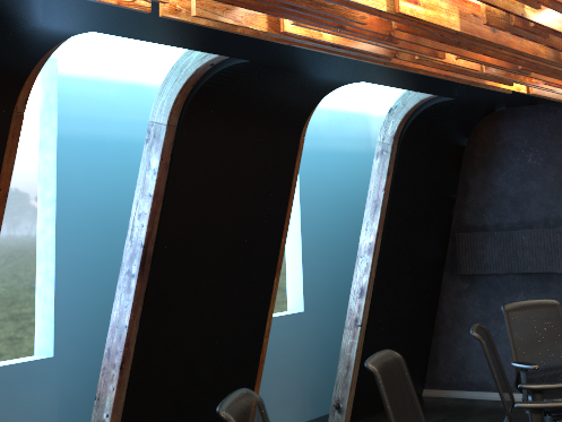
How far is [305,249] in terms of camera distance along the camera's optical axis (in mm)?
10631

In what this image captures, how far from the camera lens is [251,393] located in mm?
4629

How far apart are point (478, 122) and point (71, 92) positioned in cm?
494

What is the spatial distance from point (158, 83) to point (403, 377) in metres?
4.12

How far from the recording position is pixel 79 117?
8.07m

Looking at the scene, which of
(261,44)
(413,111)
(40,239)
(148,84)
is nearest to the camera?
(261,44)

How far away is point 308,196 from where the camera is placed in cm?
1070

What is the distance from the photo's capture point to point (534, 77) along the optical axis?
291 inches

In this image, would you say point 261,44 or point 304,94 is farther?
point 304,94

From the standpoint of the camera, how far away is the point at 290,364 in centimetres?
1032

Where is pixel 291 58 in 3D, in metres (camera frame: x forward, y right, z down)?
(6.78, 0.06, -1.03)

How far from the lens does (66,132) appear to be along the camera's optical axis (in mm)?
7942

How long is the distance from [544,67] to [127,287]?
3358mm

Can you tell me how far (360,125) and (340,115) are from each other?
43 cm

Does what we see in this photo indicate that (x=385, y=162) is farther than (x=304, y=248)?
No

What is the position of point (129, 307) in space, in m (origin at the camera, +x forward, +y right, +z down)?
(7.31, -1.05, 0.64)

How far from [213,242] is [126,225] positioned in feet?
3.29

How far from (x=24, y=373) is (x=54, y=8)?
3438 mm

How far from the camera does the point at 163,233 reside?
289 inches

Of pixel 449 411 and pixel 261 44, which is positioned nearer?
pixel 261 44

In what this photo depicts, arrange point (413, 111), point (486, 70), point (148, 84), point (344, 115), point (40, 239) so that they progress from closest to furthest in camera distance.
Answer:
point (486, 70), point (40, 239), point (148, 84), point (413, 111), point (344, 115)

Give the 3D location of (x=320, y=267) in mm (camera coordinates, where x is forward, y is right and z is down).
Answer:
(10843, 425, 581)

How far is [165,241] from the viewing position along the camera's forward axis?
7378 millimetres
